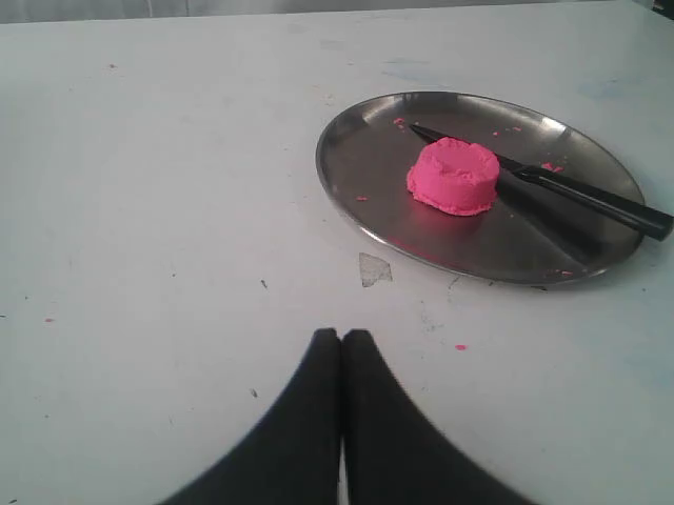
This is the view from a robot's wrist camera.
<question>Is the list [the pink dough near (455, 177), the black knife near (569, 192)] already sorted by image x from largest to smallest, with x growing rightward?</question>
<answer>no</answer>
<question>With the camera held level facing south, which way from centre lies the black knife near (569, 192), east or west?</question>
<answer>west</answer>
